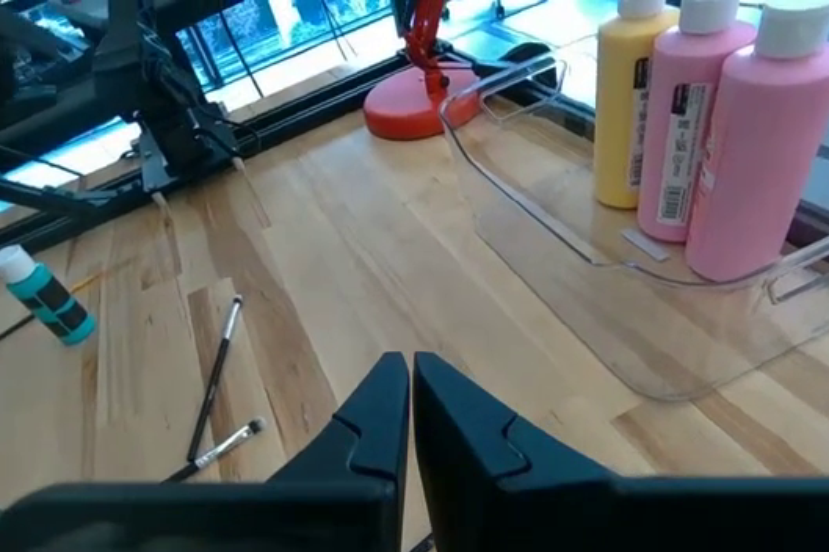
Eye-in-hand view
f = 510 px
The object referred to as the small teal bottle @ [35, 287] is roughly 100mm long.
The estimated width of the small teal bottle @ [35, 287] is 32mm.
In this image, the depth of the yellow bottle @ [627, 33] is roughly 314mm.
